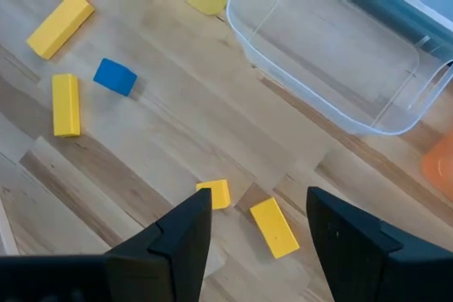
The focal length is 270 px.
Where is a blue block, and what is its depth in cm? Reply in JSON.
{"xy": [115, 76], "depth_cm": 31.2}
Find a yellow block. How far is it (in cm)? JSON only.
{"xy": [266, 210], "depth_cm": 29.7}
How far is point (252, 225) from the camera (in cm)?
31.2
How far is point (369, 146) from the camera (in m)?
0.305
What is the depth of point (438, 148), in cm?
28.5
